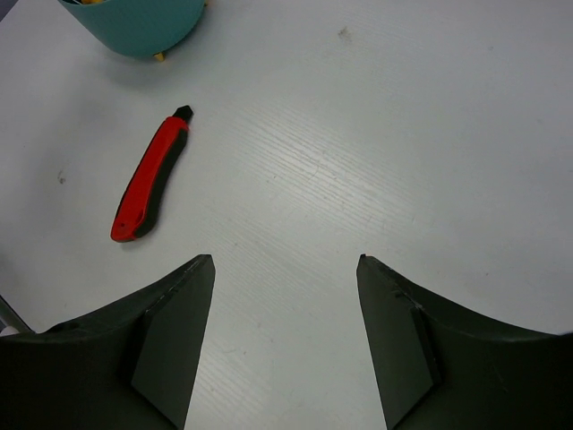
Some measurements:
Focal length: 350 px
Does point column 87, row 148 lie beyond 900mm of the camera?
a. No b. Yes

a

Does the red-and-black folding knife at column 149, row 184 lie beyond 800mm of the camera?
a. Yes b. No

b

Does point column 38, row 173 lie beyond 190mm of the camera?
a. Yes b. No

a

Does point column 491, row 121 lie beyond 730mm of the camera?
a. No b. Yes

a

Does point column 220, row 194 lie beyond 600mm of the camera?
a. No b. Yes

a

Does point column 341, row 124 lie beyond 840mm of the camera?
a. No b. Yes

a

